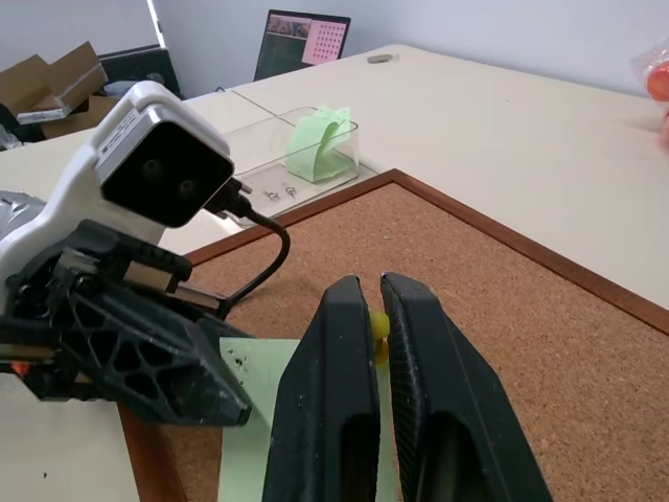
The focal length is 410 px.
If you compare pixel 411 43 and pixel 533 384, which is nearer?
pixel 533 384

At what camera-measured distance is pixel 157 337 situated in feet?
0.361

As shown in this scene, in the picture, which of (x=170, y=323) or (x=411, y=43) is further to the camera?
(x=411, y=43)

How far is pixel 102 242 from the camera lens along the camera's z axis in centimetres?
13.9

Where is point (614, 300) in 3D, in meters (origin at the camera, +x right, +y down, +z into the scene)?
(0.175, 0.031, 0.251)

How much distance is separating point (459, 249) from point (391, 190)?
102 millimetres

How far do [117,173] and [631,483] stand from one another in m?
0.238

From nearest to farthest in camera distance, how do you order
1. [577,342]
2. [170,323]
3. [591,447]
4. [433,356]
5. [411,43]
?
[433,356], [170,323], [591,447], [577,342], [411,43]

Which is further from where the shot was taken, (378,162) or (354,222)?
(378,162)

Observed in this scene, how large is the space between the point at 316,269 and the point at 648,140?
0.396 meters

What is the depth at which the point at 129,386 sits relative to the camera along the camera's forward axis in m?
0.110

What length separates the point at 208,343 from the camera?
11.1 cm

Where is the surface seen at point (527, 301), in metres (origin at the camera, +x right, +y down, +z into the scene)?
(0.125, 0.033, 0.259)

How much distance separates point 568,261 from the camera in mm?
281

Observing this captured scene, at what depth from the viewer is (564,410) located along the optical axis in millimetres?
201

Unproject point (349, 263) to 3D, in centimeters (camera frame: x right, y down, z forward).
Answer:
(1.6, 1.0, 30.5)

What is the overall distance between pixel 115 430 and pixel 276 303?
0.118m

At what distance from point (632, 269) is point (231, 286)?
0.284 meters

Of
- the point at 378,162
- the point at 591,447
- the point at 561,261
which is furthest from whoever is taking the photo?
the point at 378,162

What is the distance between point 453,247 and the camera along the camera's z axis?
308 mm

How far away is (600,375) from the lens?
214mm

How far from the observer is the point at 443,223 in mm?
334

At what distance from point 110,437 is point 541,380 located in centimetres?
23.8
